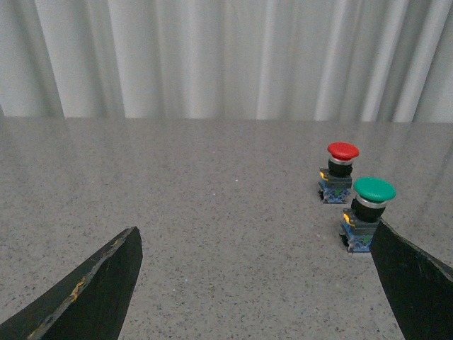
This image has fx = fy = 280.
The green button at (x=367, y=221) — depth?

28.6 cm

need to line the fingers up with the green button at (x=367, y=221), which way, left or right?

right

